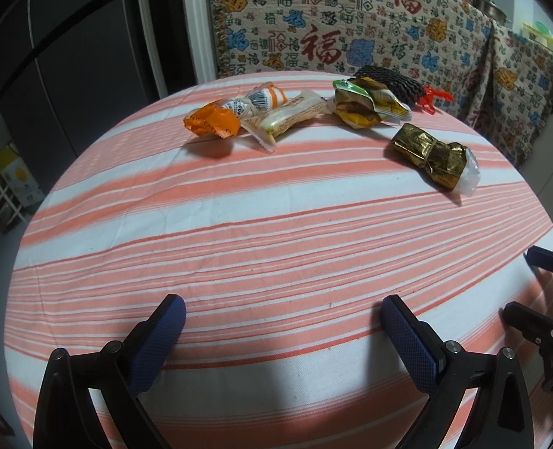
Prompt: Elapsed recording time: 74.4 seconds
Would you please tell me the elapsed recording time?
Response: 74.4 seconds

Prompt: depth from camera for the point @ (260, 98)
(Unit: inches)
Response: Roughly 7.6 inches from the viewpoint.

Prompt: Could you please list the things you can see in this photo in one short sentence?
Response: Several crumpled wrappers and a black item with a red end lie on a striped cloth, with patterned fabric behind and gripper fingers in front.

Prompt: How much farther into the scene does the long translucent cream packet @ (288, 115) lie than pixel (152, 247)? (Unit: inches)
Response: 2.1 inches behind.

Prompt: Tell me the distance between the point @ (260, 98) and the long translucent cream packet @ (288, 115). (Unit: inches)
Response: It's about 1.3 inches.

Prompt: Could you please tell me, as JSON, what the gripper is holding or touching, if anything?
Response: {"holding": null, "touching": null}

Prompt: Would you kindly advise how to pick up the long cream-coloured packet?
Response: Pinch it gently across its middle.

